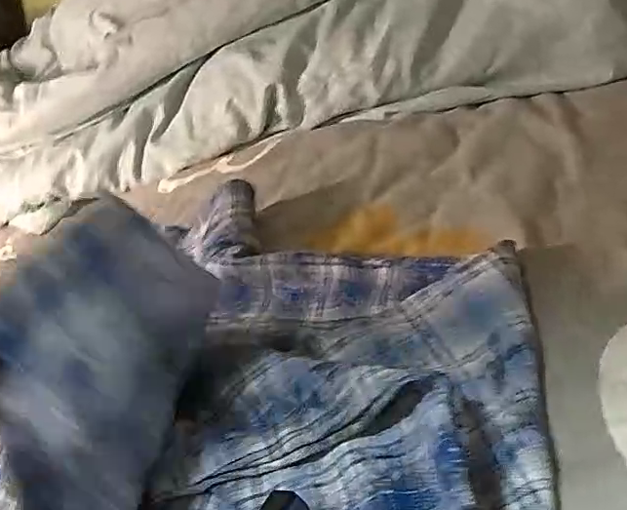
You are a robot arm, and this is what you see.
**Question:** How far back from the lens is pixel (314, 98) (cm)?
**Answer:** 59.4 cm

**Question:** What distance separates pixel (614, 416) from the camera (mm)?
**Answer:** 216 mm

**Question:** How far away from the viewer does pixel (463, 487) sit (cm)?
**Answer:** 19.7 cm

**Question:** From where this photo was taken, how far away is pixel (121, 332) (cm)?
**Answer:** 26.8 cm

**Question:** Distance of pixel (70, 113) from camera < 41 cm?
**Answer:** No

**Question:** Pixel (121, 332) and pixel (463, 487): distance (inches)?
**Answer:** 6.5 in

